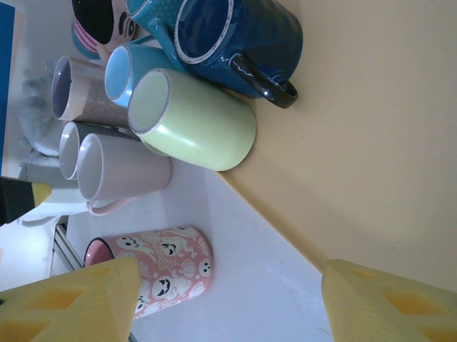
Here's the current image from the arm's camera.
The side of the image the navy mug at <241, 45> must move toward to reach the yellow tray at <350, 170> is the right.
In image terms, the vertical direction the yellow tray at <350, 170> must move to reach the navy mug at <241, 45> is up.
